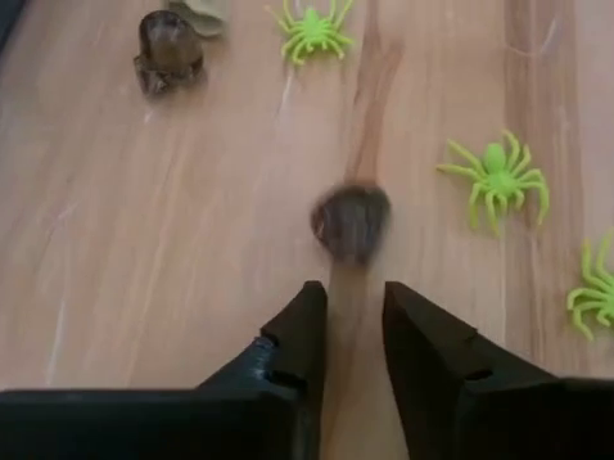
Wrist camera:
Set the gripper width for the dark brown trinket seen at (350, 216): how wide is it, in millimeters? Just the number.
20

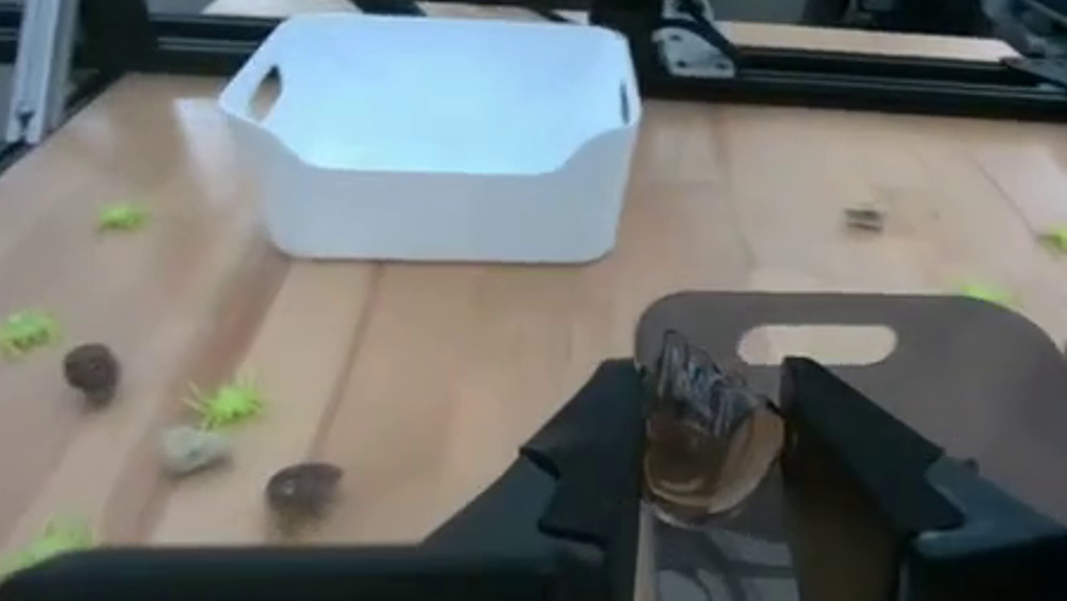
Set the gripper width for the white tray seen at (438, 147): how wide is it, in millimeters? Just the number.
183

